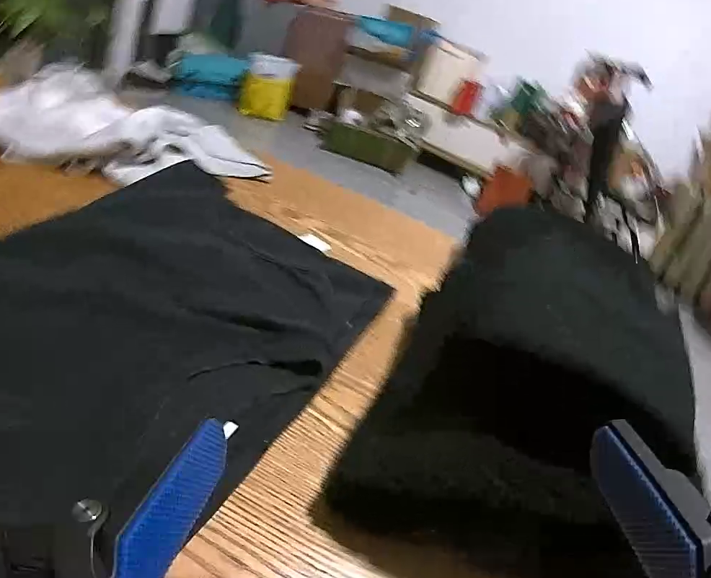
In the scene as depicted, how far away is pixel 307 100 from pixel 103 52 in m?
1.499

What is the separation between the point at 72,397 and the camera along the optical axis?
24.6cm

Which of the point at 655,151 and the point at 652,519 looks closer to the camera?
the point at 652,519

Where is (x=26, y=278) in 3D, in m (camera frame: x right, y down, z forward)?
(-0.286, -0.008, 0.308)

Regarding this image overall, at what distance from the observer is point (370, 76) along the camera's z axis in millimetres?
2496

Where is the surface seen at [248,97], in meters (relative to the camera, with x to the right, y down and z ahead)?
(-0.663, -1.141, 2.453)

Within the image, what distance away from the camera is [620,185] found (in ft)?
7.331

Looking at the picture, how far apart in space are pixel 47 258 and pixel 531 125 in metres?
2.448

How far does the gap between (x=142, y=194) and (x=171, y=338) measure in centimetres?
22.8

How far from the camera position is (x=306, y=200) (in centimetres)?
58.5

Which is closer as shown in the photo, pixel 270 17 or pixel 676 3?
pixel 676 3

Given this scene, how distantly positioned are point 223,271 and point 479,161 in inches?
92.99

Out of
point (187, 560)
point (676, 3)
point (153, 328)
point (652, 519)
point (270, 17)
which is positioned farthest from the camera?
point (270, 17)

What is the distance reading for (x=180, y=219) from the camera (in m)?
0.454

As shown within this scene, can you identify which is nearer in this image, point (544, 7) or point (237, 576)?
point (237, 576)

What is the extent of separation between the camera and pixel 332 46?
244.9cm

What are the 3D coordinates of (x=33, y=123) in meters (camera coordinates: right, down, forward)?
(-0.459, -0.227, 0.473)

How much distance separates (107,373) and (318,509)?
0.555ft

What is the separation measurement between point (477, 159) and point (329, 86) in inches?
39.87

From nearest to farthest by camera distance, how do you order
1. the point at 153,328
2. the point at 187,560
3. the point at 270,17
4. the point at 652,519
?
the point at 652,519 → the point at 187,560 → the point at 153,328 → the point at 270,17

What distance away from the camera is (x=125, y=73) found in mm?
2390

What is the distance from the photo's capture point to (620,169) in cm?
218.3

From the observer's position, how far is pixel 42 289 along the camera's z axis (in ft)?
1.005
